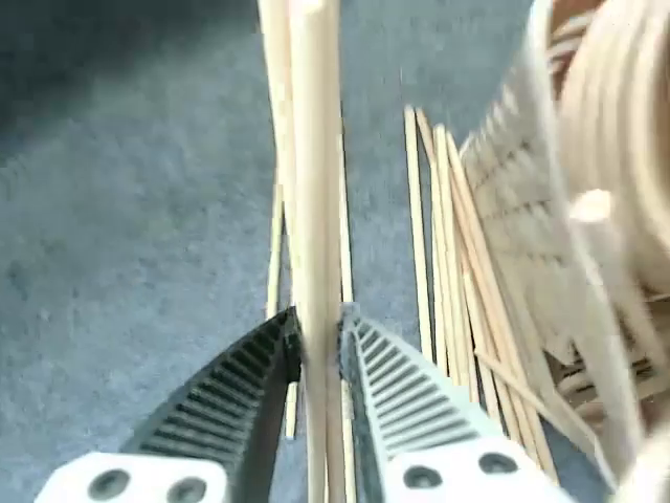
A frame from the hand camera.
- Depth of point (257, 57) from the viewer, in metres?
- 0.261 m.
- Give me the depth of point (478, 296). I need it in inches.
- 10.0 in.
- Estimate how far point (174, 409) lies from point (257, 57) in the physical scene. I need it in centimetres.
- 21.9 cm.
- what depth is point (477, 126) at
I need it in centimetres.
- 24.8 cm.
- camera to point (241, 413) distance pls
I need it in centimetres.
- 9.2 cm.
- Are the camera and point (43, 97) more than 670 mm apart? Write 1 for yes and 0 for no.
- 0
